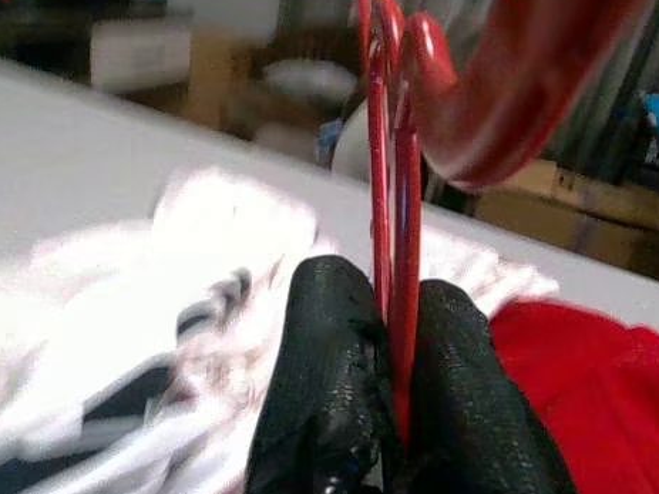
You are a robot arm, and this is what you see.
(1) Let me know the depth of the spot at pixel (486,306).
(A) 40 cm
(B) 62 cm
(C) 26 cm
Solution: A
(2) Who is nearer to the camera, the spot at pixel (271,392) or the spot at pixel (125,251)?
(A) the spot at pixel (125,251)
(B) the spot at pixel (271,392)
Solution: B
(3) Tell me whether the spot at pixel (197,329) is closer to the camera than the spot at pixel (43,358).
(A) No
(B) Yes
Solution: A
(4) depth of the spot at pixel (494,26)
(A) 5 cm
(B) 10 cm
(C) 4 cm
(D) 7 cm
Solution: A
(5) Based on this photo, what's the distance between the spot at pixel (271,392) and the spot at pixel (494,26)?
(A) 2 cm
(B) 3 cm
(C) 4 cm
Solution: C
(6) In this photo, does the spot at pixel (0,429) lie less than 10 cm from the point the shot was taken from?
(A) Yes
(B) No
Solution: B
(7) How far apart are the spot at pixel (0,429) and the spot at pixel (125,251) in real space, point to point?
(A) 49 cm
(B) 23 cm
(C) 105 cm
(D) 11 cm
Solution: B
